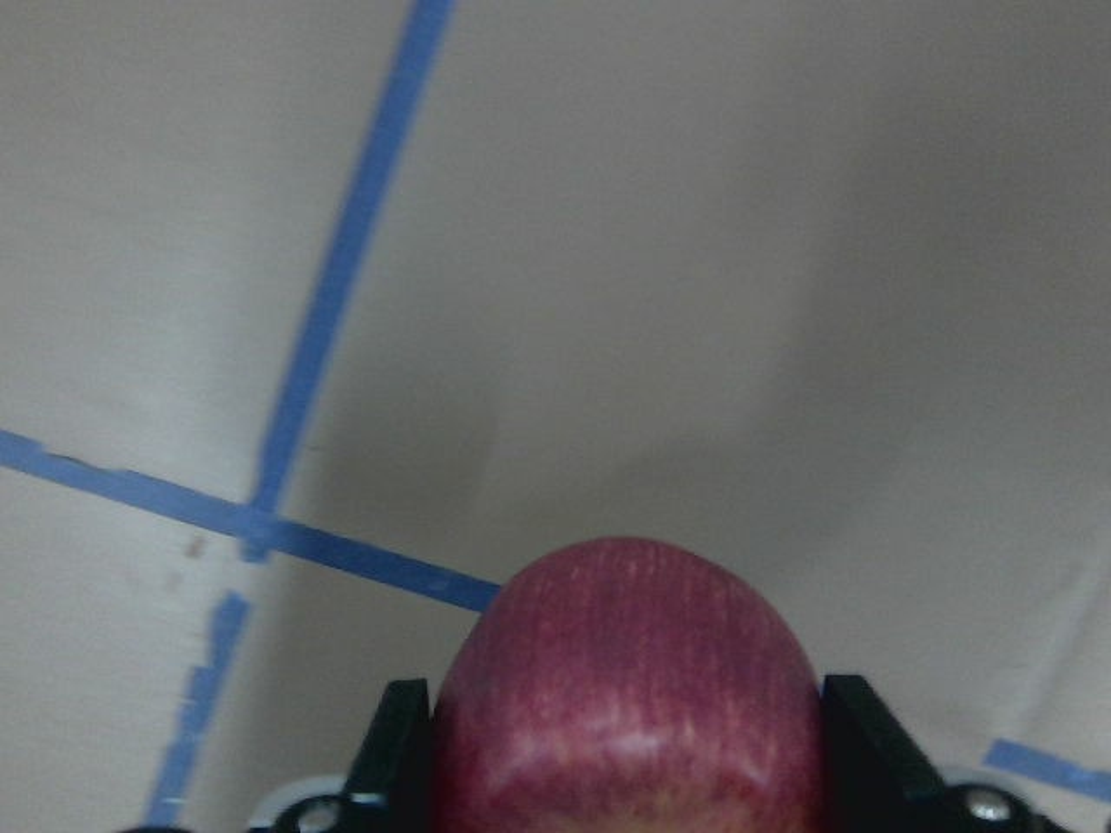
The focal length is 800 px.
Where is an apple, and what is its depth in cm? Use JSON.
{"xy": [627, 693], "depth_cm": 13.3}
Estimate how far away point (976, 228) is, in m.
0.22
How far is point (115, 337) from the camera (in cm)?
22.0
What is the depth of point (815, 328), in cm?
22.6
